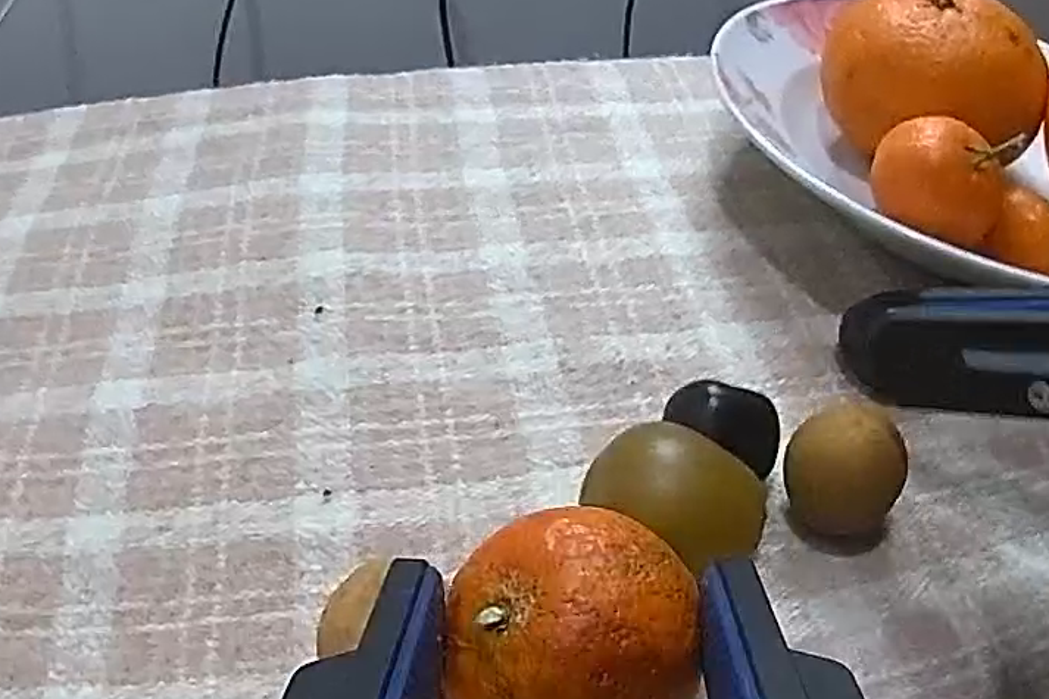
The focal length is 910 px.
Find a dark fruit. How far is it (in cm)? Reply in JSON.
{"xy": [724, 418], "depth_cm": 17.6}
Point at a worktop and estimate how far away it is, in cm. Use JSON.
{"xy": [3, 406], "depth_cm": 18.3}
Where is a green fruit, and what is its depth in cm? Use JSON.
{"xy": [676, 495], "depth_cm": 15.2}
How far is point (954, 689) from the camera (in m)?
0.150
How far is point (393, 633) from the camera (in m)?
0.100
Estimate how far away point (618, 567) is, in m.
0.115
